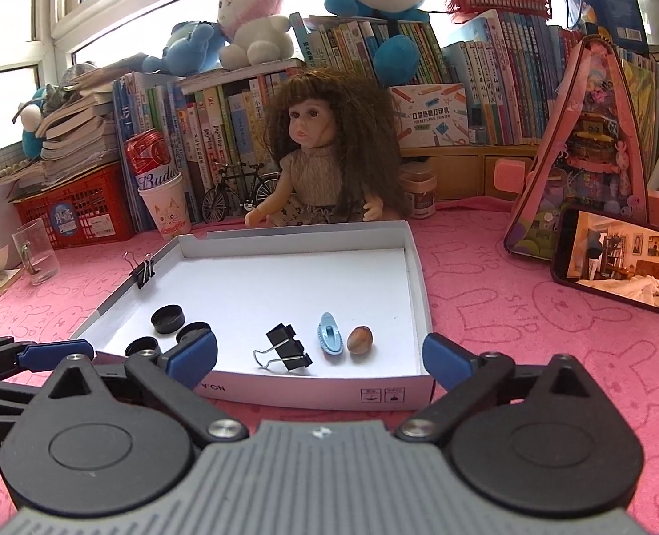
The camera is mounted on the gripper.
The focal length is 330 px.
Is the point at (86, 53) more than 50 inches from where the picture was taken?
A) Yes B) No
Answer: B
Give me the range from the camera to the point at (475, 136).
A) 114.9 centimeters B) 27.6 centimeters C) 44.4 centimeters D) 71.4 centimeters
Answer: C
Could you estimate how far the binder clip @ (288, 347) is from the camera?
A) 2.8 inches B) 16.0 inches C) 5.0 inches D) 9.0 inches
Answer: D
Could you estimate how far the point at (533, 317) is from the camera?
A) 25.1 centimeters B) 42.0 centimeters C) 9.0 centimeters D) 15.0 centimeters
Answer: A
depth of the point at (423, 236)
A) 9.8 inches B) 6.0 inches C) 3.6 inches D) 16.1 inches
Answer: D
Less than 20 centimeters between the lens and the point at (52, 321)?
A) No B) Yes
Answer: A
